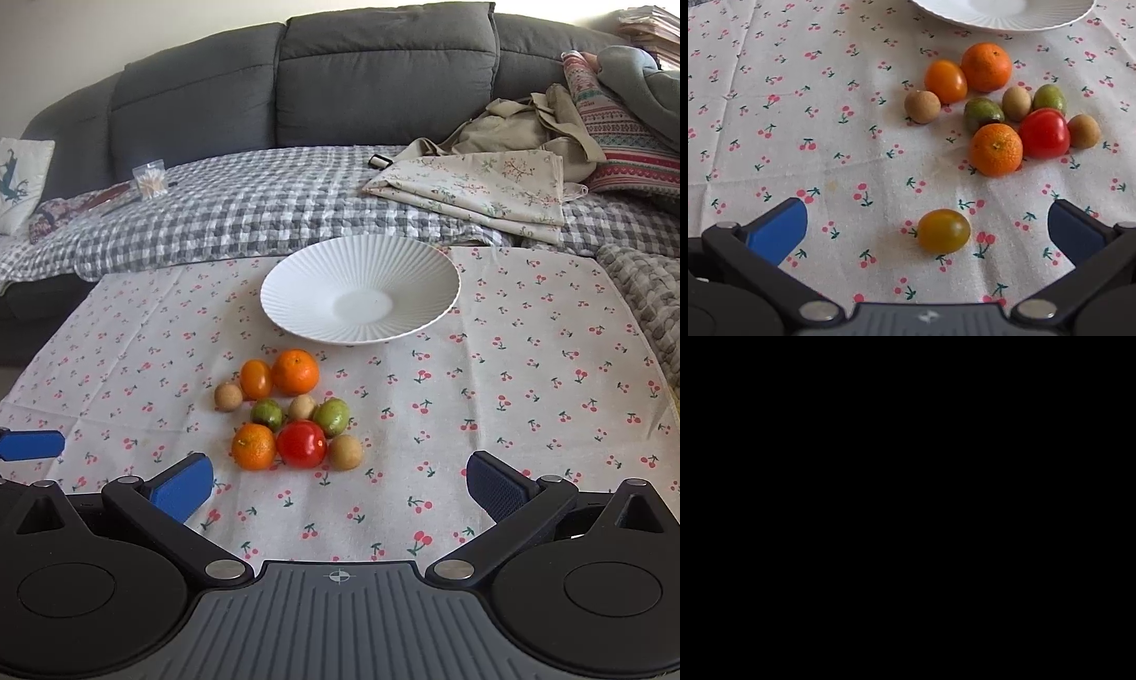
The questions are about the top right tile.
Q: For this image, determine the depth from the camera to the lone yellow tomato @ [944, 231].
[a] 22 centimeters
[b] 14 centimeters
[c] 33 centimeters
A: a
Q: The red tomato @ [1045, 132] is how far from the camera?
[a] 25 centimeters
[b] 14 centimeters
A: a
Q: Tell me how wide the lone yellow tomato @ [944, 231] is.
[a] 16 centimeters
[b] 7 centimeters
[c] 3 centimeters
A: c
